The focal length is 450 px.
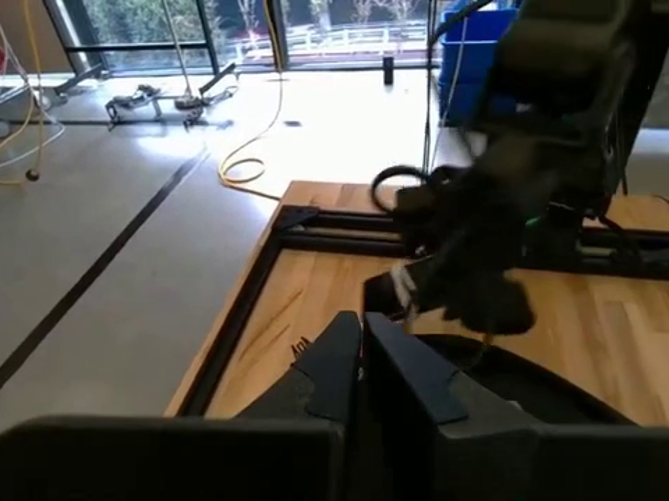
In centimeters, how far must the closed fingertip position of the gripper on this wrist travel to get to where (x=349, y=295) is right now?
47.0

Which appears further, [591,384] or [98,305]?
[98,305]

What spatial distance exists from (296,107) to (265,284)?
7.961 feet

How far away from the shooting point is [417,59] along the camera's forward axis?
3.02m

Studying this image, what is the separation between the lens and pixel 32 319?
1.68m

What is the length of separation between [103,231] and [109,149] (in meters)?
0.88

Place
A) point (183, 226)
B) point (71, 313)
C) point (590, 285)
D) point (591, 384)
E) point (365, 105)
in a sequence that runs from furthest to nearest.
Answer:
point (365, 105) → point (183, 226) → point (71, 313) → point (590, 285) → point (591, 384)

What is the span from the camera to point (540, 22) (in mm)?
294

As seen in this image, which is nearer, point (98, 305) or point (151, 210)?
point (98, 305)

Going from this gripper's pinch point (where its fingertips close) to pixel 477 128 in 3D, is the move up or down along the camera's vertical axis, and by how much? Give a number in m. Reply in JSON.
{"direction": "up", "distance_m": 0.106}

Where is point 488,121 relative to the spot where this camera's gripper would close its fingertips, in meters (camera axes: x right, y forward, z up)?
(0.100, 0.208, 0.110)

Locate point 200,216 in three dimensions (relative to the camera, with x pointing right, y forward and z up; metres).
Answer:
(-0.628, 2.081, 0.158)

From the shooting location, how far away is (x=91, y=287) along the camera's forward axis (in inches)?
70.08

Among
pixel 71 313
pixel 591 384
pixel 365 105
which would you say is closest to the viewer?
pixel 591 384

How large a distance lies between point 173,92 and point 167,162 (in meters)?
0.88

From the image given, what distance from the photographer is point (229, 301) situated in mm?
578

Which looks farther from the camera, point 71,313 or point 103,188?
point 103,188

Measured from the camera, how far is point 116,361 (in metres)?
1.49

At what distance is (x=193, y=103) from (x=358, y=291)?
275.1cm

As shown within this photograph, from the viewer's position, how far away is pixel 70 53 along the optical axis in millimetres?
3242

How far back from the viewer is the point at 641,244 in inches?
22.82

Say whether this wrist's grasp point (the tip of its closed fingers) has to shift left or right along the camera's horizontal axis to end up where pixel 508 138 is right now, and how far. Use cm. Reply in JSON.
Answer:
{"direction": "right", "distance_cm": 10.7}

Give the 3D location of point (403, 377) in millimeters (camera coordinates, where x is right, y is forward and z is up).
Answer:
(11, 71, -20)

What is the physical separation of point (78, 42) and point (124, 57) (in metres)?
0.35

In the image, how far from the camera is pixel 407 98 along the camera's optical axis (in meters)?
2.77

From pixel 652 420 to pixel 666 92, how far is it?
229.1 cm

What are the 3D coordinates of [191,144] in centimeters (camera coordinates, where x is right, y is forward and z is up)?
(-84.7, 264.1, 62.9)
